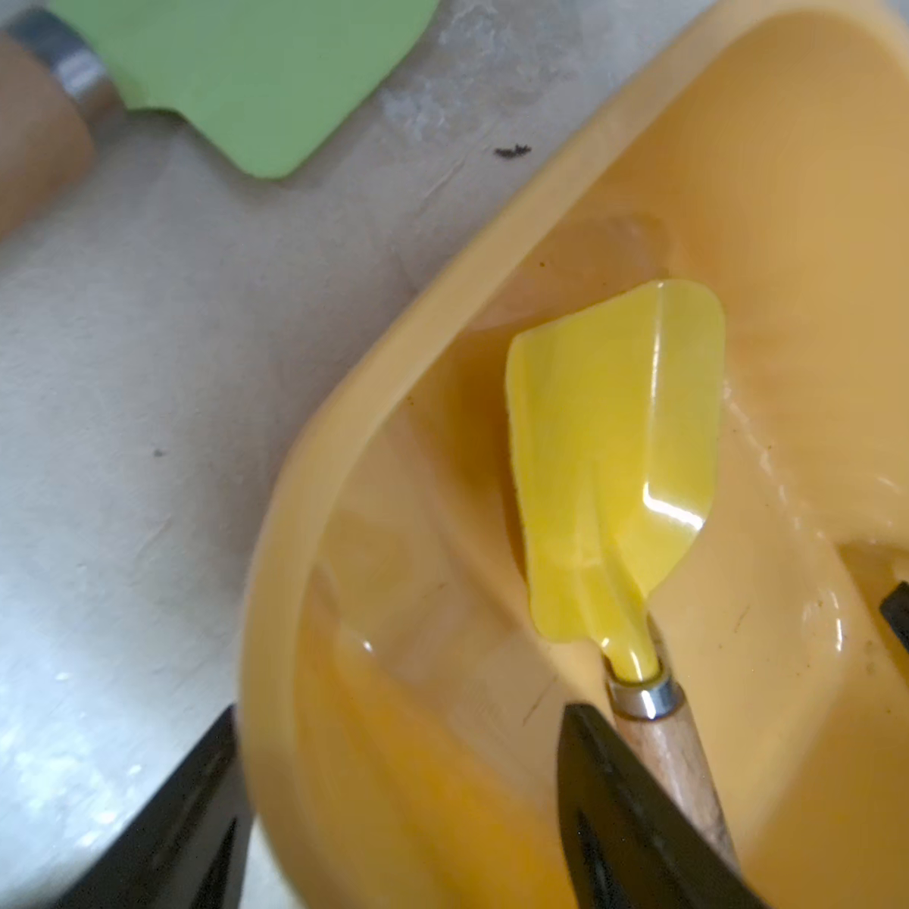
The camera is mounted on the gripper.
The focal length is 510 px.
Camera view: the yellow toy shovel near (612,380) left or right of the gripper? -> right
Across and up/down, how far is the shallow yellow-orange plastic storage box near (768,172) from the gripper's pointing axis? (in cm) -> 8.1 centimetres right / 8.7 centimetres up
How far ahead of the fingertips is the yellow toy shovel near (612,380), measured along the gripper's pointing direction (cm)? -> 5.4 centimetres
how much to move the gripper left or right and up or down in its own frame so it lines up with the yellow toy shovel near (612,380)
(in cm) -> 4.8 centimetres right / 4.5 centimetres up
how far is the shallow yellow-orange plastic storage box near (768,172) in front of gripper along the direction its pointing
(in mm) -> 67 millimetres
